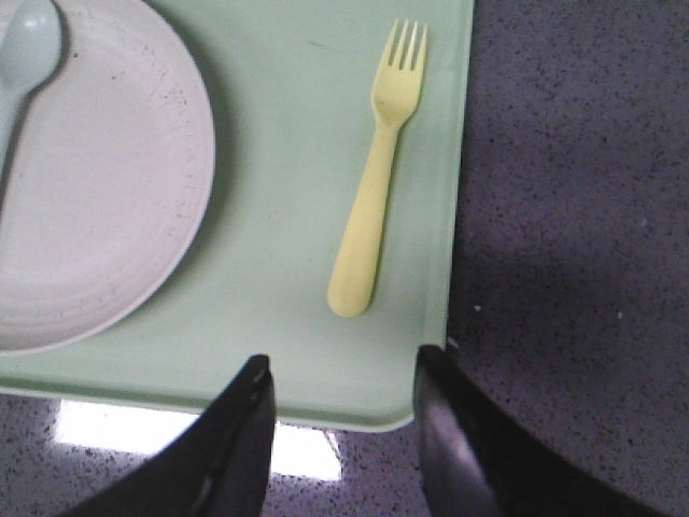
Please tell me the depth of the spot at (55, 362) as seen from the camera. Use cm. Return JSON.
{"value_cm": 27.2}
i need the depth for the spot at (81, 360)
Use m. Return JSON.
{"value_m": 0.273}
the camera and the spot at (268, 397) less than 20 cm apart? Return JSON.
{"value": true}
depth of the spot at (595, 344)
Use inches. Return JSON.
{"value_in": 10.8}
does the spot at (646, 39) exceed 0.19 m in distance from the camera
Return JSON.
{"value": true}
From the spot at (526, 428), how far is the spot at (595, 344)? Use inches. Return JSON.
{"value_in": 2.2}
